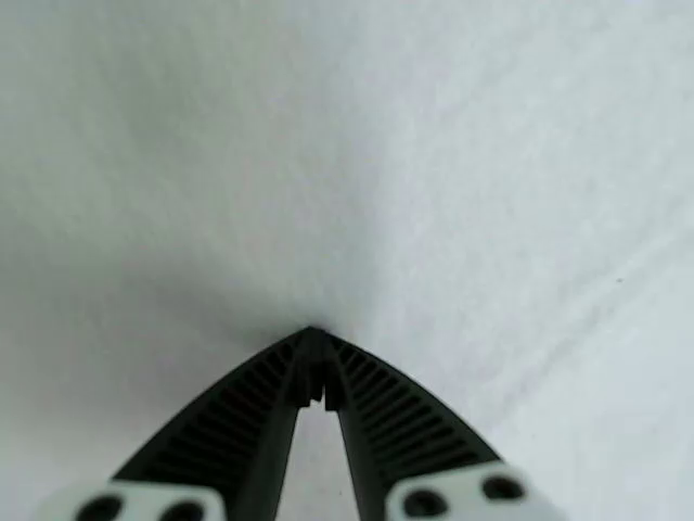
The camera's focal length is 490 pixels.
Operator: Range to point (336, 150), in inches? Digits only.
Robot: 4.7
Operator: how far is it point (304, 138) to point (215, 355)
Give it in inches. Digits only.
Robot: 2.7
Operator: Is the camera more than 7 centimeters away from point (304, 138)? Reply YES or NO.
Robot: YES
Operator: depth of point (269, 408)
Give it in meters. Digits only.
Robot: 0.098
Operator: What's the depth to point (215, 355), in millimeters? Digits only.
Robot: 143
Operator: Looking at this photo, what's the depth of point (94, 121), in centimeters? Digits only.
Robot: 11.2
